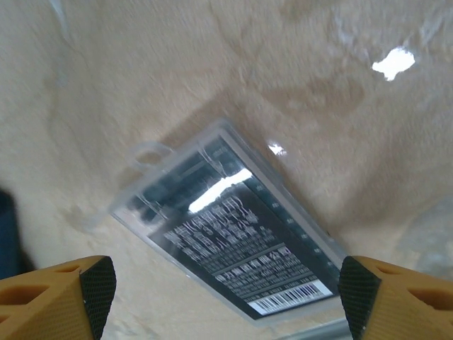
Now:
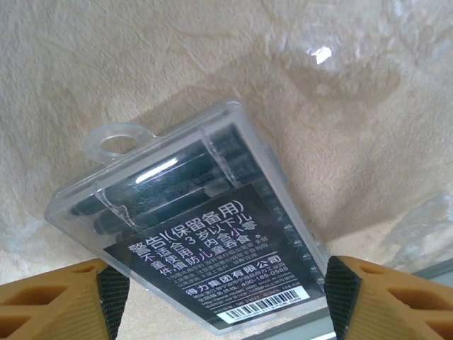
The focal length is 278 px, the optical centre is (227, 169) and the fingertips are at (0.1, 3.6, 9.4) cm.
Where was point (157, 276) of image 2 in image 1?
[189, 261]
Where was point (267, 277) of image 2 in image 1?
[283, 268]
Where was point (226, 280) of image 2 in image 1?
[247, 269]
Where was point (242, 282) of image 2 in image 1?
[261, 272]
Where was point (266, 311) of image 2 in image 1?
[293, 304]
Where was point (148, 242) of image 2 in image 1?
[176, 231]
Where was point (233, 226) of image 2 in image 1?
[239, 218]
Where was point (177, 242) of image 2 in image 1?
[197, 231]
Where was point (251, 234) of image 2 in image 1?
[256, 226]
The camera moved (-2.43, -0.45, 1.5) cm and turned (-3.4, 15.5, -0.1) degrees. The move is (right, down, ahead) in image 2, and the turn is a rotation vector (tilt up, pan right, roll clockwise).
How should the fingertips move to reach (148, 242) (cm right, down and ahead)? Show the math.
Same point in image 1: (176, 231)
Lens distortion: small
Without the rotation = (176, 231) rotated by (3.4, -15.5, 0.1) degrees = (93, 219)
Disparity in x = 93 - 148 = -55 px
Pixels from centre = 93 - 227 = -134 px
Depth = (focal length × move right - pixels from centre × move ahead) / disparity = (278 × (-2.43) - (-134) × 1.5) / (-55) = (-675.54 - (-201)) / (-55) = -474.54 / (-55) = 8.6 cm
Right of the camera = (x - centre x) × depth / focal length = (148 - 227) × 8.6 / 278 = -2.4 cm
Down from the camera = (y - centre y) × depth / focal length = (242 - 169) × 8.6 / 278 = 2.3 cm
From the fingertips = (right, down, depth) - fingertips = (-2.4, 2.3, 8.6) - (0.1, 3.6, 9.4) = (-2.5, -1.3, -0.8) cm
Is that point where the fingertips would close? maybe
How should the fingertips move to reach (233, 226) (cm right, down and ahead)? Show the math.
Same point in image 1: (239, 218)
Lens distortion: small
Without the rotation = (239, 218) rotated by (3.4, -15.5, 0.1) degrees = (163, 202)
Disparity in x = 163 - 233 = -70 px
Pixels from centre = 163 - 227 = -64 px
Depth = (focal length × move right - pixels from centre × move ahead) / disparity = (278 × (-2.43) - (-64) × 1.5) / (-70) = (-675.54 - (-96)) / (-70) = -579.54 / (-70) = 8.3 cm
Right of the camera = (x - centre x) × depth / focal length = (233 - 227) × 8.3 / 278 = 0.2 cm
Down from the camera = (y - centre y) × depth / focal length = (226 - 169) × 8.3 / 278 = 1.7 cm
From the fingertips = (right, down, depth) - fingertips = (0.2, 1.7, 8.3) - (0.1, 3.6, 9.4) = (0.1, -1.9, -1.1) cm
Is that point where the fingertips would close? no
